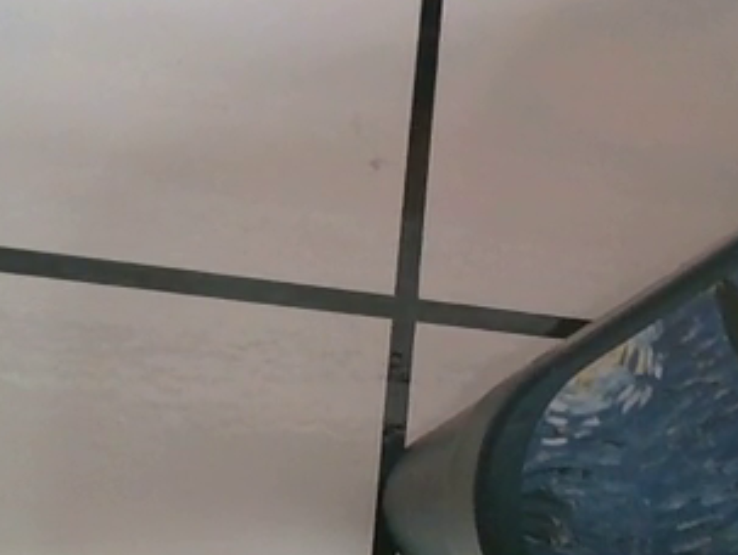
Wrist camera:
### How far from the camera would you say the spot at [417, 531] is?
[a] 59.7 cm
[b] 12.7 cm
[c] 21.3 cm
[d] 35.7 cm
b

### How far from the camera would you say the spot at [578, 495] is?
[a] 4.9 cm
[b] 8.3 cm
b

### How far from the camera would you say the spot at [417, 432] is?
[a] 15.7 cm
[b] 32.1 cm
a

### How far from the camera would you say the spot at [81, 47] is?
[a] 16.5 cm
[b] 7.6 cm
a

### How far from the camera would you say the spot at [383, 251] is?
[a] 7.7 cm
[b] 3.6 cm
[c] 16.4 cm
c

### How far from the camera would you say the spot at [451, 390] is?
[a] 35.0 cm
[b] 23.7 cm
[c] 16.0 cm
c

